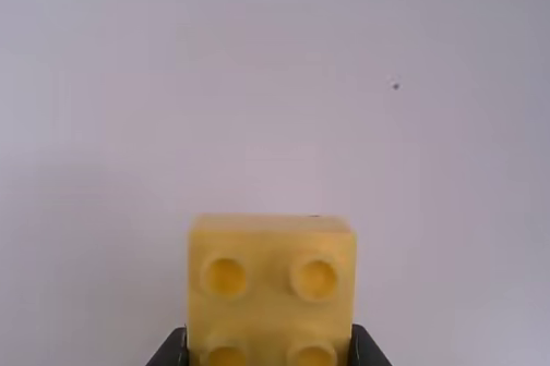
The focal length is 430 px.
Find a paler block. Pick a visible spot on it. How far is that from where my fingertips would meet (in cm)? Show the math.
Where the fingertips would meet: pixel (257, 353), depth ~ 9.5 cm
Paler block: pixel (271, 290), depth ~ 7.8 cm
Forward = object depth - fingertip depth = 7.8 - 9.5 = -1.7 cm
Right of the fingertips ~ 0.3 cm
Down from the fingertips ~ -1.8 cm
Distance = sqrt(forward**2 + right**2 + down**2) = sqrt((-1.7)**2 + 0.3**2 + (-1.8)**2) = 2.5 cm
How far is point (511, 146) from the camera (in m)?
0.179
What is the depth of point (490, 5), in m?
0.188
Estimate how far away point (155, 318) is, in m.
0.153
